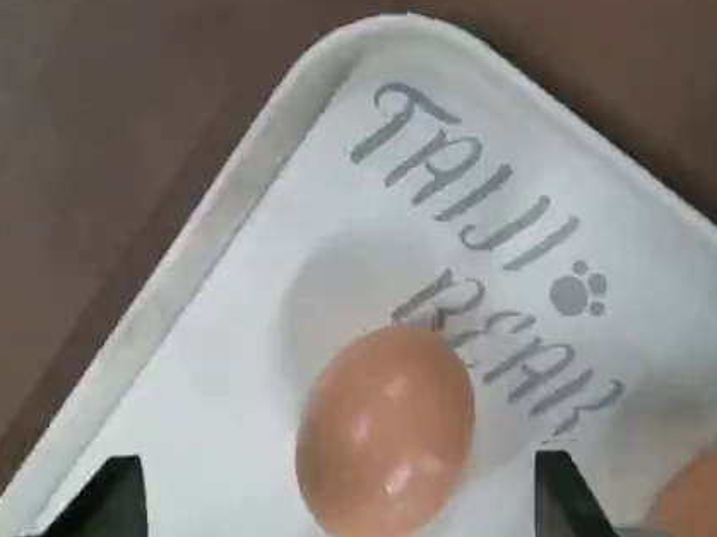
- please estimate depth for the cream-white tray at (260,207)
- 17.9 centimetres.
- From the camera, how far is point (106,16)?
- 17.2 centimetres.
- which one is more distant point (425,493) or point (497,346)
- Point (497,346).
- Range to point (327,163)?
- 17.4 centimetres.
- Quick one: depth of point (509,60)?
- 16.8 centimetres.
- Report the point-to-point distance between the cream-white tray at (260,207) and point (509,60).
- 7.6 centimetres.
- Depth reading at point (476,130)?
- 16.9 centimetres.
